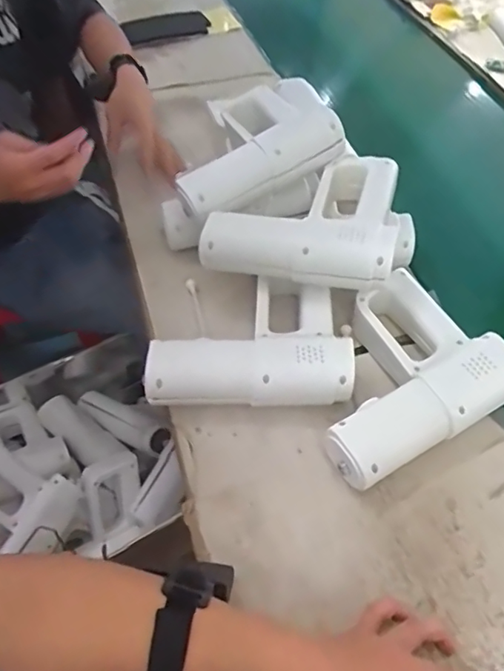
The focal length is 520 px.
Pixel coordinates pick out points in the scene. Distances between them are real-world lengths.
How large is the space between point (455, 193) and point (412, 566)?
105.0cm

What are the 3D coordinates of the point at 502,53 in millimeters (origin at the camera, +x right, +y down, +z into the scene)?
(527, -592, 1090)

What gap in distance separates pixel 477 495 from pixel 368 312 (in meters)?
0.215

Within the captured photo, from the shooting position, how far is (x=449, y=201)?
1.285 m

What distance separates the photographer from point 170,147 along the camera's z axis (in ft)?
2.436

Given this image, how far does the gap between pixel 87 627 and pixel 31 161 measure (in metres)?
0.477

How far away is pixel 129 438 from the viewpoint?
942 mm

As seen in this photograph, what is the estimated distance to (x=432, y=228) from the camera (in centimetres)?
130.5

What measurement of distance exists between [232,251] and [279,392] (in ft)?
0.555

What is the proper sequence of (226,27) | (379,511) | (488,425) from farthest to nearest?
(226,27), (488,425), (379,511)

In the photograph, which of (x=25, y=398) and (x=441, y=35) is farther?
(x=441, y=35)

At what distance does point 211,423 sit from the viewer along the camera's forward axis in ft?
1.787

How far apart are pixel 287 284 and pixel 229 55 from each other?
657 mm

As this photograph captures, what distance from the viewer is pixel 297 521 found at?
1.586 ft

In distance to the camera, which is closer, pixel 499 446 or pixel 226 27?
pixel 499 446

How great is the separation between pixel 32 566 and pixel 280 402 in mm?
269

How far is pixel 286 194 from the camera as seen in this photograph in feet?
2.168

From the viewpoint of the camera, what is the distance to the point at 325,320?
578 mm

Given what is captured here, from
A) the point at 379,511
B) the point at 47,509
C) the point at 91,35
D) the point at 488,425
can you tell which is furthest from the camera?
the point at 91,35

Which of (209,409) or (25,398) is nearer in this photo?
(209,409)

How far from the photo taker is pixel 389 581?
1.484 ft

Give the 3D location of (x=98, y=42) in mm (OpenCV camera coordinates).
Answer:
(-291, -557, 987)

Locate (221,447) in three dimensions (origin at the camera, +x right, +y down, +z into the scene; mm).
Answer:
(-31, 114, 529)
